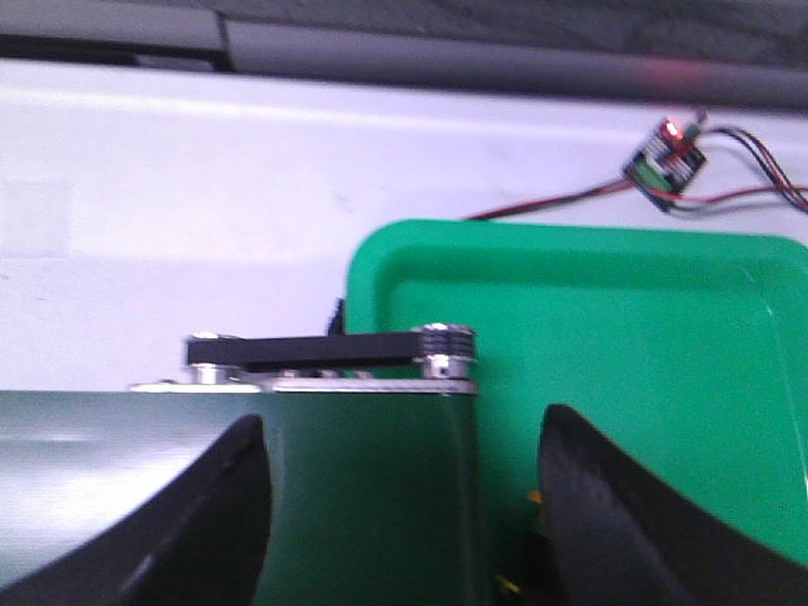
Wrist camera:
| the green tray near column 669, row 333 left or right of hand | right |
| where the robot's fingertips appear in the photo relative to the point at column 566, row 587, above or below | above |
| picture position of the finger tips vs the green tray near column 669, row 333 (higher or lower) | lower |
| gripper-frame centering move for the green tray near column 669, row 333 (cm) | right by 14.0, then down by 7.0 |
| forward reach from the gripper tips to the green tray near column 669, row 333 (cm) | 20.9 |
